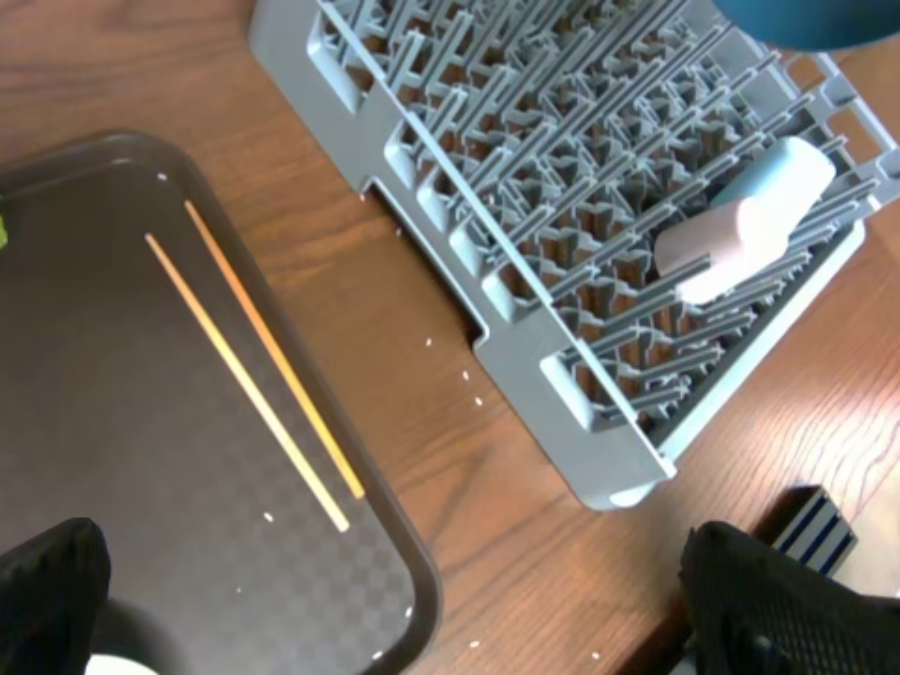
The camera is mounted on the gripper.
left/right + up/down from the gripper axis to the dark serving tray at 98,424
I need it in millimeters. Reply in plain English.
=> Aligning the claw with the dark serving tray at 98,424 in gripper coordinates takes 186 mm to the left and 140 mm down.
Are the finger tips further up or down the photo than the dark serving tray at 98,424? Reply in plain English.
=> In the photo, the finger tips appear further down.
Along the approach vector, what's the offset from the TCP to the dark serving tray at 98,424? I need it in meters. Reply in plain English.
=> Ignoring sideways offset, the dark serving tray at 98,424 is ahead of the fingertips along the gripper's pointing direction by 0.241 m.
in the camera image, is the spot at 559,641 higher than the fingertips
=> No.
